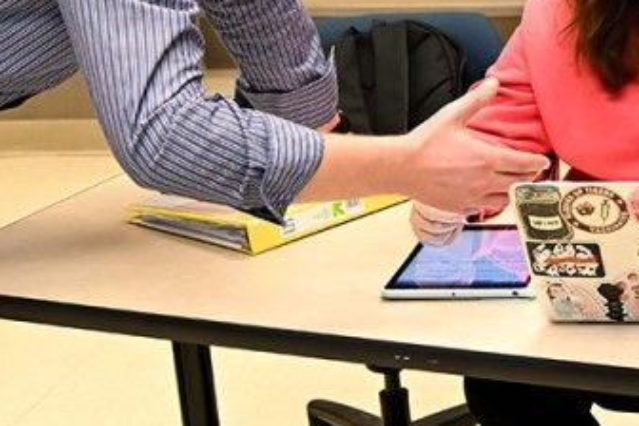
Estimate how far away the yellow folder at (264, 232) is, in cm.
275.4
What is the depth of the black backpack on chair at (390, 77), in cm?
338.9
